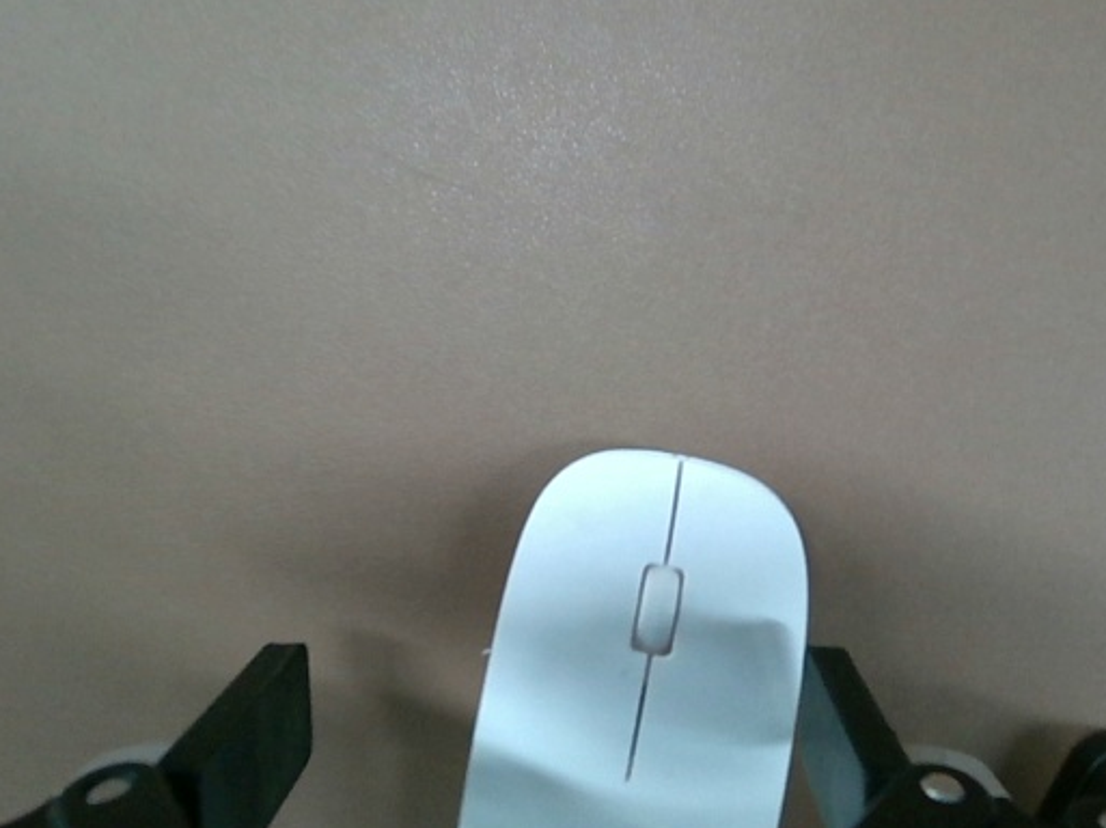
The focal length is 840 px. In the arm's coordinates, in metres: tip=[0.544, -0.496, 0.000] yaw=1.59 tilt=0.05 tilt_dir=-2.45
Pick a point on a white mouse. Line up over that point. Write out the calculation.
White mouse: at (650, 667)
Where the gripper would land: (558, 666)
Offset right in the picture ≈ 0.018 m
Offset up in the picture ≈ 0.004 m
Picture right, in the arm's axes = (cos(yaw), sin(yaw)) = (cos(1.59), sin(1.59)) = (-0.019, 1.000)
Picture up, in the arm's axes = (-sin(yaw), cos(yaw)) = (-1.000, -0.019)
Move = offset right × picture right + offset up × picture up = 0.018 × (-0.019, 1.000) + 0.004 × (-1.000, -0.019) = (-0.004, 0.018) m
Goal = tip + move = (0.544, -0.496) + (-0.004, 0.018) = (0.540, -0.478) m
Length of the move = √((-0.004)² + 0.018²) = 0.018 m
Lined up to begin with (within 0.02 m)? 0.018 < 0.02, so yes
